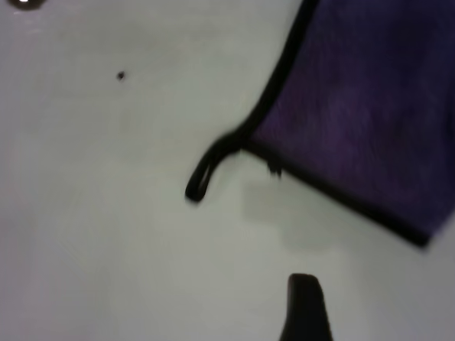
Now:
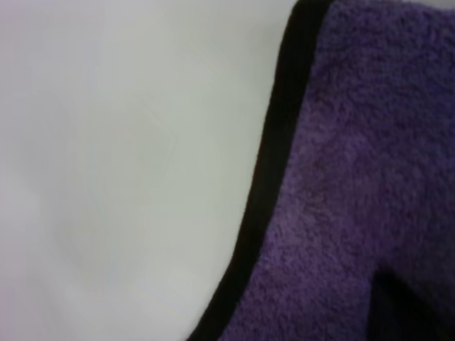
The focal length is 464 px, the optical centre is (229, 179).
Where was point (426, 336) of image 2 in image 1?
on the gripper
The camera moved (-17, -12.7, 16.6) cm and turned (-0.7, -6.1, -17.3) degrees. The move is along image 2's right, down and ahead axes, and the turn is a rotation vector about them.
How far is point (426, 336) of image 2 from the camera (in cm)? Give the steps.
Same point in image 1: it moves with the camera, so can't triangulate
Depth ≈ 9.3 cm
